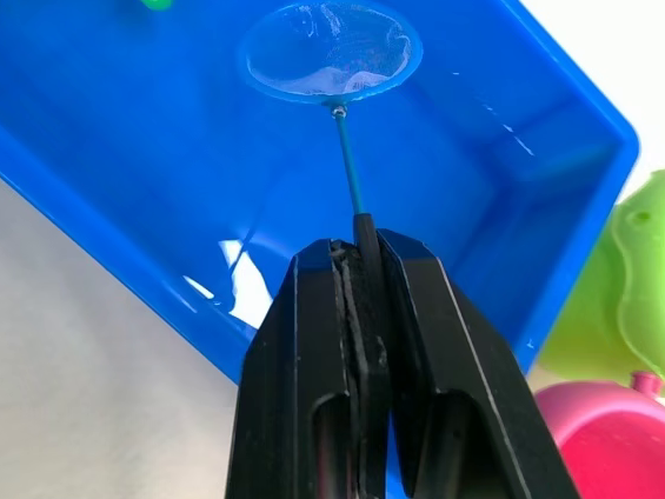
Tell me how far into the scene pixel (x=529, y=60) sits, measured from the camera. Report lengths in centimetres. 22.4 cm.
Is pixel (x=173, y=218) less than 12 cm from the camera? No.
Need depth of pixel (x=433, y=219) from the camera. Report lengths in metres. 0.250 m.
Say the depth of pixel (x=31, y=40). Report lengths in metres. 0.185 m.
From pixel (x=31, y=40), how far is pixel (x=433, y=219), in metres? 0.205 m.
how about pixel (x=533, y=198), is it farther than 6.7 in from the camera Yes.
